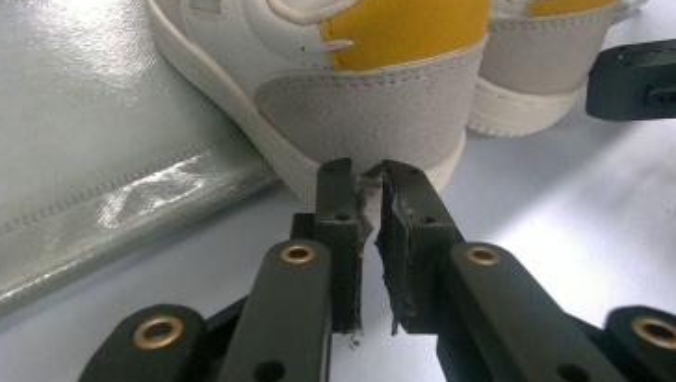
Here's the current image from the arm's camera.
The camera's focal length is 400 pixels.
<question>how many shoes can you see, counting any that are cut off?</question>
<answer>two shoes</answer>
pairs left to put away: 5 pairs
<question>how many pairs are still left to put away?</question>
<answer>there are 5 pairs left to put away.</answer>
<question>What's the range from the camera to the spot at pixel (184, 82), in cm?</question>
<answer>Approx. 16.2 cm</answer>
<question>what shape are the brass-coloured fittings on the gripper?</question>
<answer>they're round rings with a hole in the middle.</answer>
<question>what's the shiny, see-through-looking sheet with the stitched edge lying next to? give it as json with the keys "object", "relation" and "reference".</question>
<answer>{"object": "shiny sheet with stitched edge", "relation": "next to", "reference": "shoe"}</answer>
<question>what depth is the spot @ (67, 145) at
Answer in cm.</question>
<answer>Approx. 13.7 cm</answer>
